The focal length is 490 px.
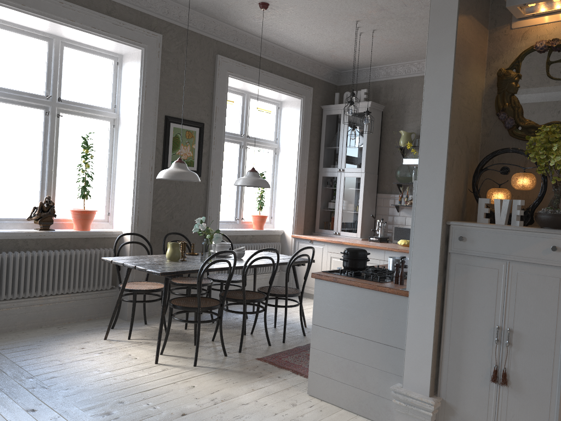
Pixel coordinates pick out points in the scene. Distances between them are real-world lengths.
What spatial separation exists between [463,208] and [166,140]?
3403 millimetres

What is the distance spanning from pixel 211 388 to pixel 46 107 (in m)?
3.14

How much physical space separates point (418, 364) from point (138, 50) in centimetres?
406

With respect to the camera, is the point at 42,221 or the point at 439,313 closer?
the point at 439,313

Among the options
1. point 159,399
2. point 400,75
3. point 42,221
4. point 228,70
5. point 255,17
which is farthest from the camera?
point 400,75

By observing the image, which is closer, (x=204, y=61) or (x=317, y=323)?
(x=317, y=323)

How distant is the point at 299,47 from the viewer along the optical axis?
245 inches

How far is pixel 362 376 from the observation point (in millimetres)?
3099

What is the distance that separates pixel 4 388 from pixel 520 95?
12.3ft

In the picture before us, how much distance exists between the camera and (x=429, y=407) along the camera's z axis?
8.85ft

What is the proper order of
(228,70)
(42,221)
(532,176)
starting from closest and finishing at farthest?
(532,176)
(42,221)
(228,70)

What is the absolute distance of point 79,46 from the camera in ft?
15.9

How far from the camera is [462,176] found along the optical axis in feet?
9.46

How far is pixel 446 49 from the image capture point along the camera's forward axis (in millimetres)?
2738

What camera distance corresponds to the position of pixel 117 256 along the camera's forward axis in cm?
462

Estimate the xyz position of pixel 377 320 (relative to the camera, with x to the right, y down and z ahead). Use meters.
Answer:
(0.48, 0.69, 3.04)

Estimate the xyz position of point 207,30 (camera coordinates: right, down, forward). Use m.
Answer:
(-1.07, -2.04, 5.53)

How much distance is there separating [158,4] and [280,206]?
10.3 feet

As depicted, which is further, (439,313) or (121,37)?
(121,37)

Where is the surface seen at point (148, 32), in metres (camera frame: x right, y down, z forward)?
(-1.56, -1.81, 4.94)

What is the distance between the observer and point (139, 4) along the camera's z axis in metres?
4.87

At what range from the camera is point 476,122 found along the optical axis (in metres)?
3.00

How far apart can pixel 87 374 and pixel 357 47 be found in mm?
4704
